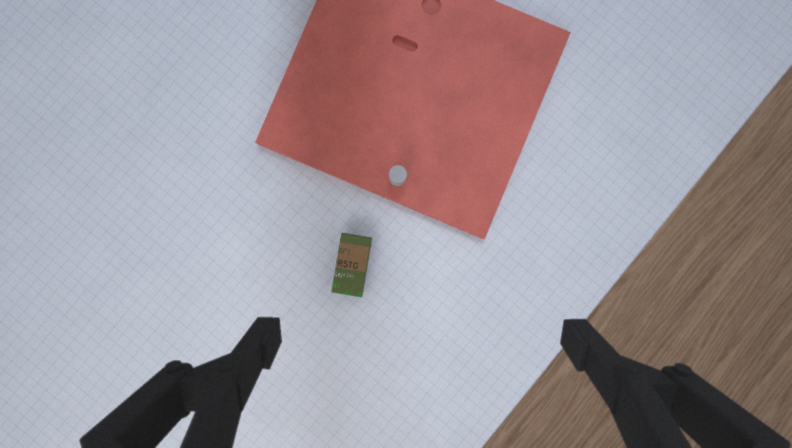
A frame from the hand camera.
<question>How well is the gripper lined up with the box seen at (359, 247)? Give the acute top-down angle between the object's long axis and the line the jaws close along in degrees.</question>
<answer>About 81 deg</answer>
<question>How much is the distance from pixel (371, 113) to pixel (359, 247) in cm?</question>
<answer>About 11.9 cm</answer>
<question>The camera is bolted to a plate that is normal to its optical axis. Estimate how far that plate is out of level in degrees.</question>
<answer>About 1 deg</answer>
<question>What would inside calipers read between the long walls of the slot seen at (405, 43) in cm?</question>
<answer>About 1.0 cm</answer>
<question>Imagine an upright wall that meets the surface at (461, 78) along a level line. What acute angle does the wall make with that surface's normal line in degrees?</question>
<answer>About 0 deg</answer>
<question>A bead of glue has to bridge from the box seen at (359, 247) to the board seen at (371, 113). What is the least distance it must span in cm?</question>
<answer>About 3.7 cm</answer>
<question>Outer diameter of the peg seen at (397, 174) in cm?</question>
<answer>About 1.5 cm</answer>
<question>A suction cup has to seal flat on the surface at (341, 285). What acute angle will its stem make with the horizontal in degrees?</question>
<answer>About 90 deg</answer>
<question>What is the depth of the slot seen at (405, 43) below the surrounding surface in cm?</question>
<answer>About 0.5 cm</answer>
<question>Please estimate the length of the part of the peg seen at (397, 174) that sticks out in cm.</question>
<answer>About 2.2 cm</answer>
